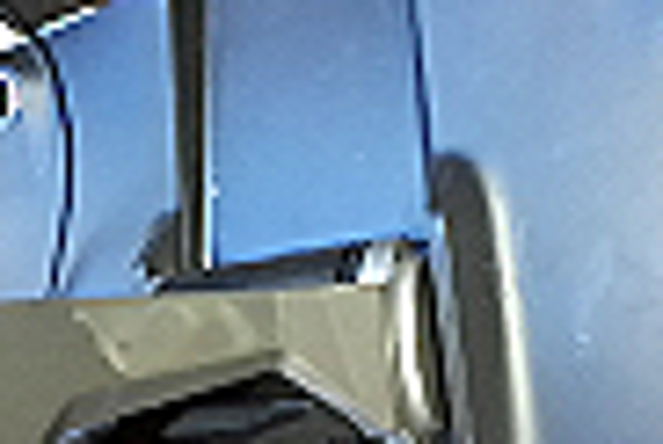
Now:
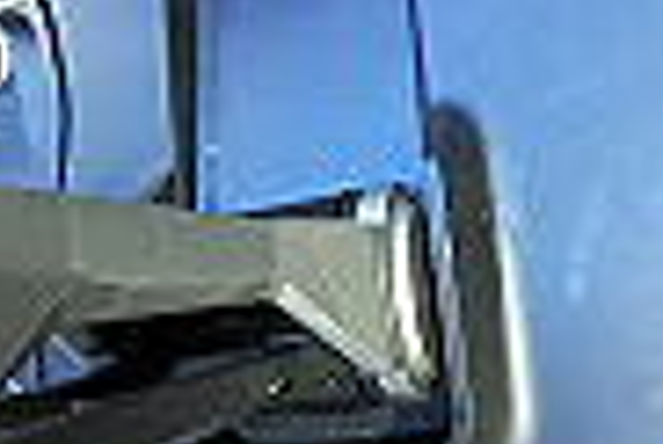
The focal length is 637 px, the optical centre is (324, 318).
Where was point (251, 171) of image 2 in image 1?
[256, 215]
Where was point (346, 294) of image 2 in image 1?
[350, 357]
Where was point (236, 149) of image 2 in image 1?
[241, 194]
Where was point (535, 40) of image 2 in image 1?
[540, 94]
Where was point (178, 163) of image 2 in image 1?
[184, 208]
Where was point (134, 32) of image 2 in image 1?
[141, 77]
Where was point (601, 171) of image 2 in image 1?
[606, 226]
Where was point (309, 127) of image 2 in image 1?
[314, 173]
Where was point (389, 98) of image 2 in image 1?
[394, 146]
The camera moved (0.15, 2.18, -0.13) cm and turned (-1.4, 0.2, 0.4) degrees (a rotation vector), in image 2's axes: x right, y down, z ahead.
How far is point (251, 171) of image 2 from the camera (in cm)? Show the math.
Match in image 1: (256, 215)
Lens distortion: small
Corrected for the turn = (256, 215) rotated by (1.4, -0.2, -0.4) degrees = (253, 199)
Shift in y = 199 - 171 = 28 px
Pixels from centre = 199 - 318 = -119 px
Depth = (focal length * move down - pixels from centre * move ahead) / shift = (637 * 2.18 - (-119) * (-0.13)) / 28 = (1388.66 - 15.47) / 28 = 1373.19 / 28 = 49.0 cm
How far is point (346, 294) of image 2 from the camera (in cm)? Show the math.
Match in image 1: (350, 357)
Lens distortion: small
Corrected for the turn = (350, 357) rotated by (1.4, -0.2, -0.4) degrees = (348, 341)
Shift in y = 341 - 294 = 47 px
Pixels from centre = 341 - 318 = 23 px
Depth = (focal length * move down - pixels from centre * move ahead) / shift = (637 * 2.18 - 23 * (-0.13)) / 47 = (1388.66 - (-2.99)) / 47 = 1391.65 / 47 = 29.6 cm
